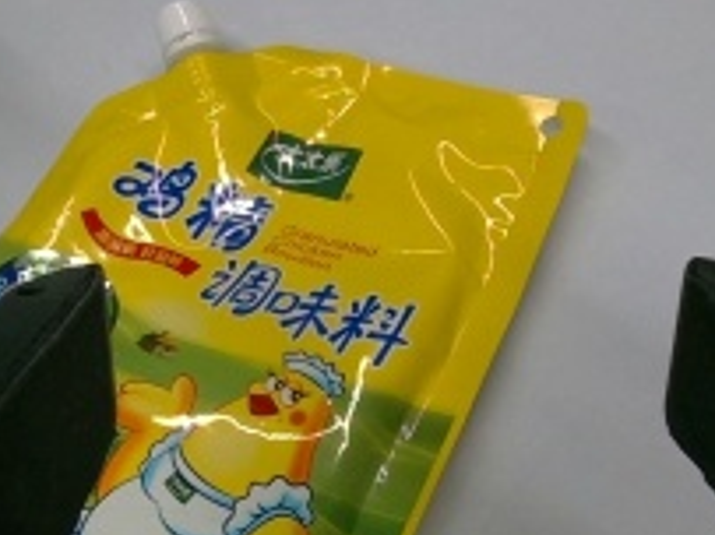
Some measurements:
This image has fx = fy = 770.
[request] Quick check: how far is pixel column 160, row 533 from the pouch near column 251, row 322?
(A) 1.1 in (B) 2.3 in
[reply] B
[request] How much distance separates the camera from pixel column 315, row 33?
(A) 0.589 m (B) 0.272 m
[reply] B
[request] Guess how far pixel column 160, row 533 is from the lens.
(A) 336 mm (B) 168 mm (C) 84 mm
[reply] B
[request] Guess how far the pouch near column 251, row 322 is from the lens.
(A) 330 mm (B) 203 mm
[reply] B
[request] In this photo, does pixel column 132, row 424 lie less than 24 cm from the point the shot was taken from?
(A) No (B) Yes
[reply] B
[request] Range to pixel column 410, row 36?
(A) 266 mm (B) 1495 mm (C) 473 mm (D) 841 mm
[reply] A
